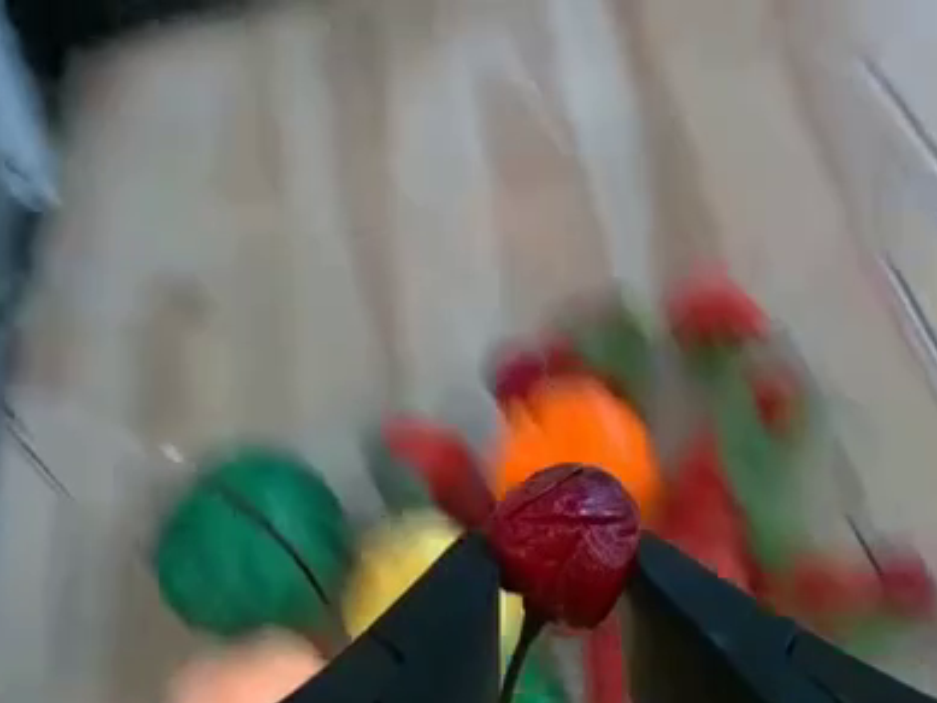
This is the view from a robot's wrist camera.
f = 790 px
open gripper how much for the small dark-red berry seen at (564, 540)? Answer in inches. about 0.7 inches
